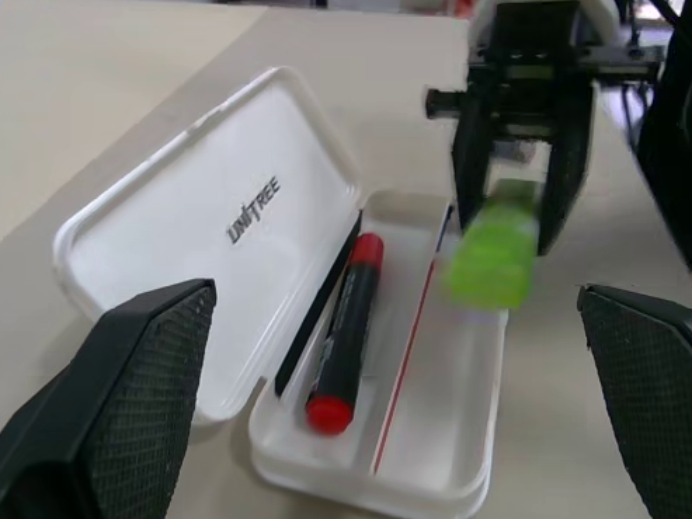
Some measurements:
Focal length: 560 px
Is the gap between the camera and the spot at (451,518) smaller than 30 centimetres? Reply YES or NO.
YES
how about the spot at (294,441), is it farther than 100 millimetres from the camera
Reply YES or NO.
YES
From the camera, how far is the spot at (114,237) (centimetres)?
about 17.6 centimetres
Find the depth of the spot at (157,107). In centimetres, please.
about 48.6 centimetres
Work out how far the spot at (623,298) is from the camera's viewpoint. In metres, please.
about 0.088 metres
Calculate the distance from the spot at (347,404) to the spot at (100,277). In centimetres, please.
about 9.7 centimetres
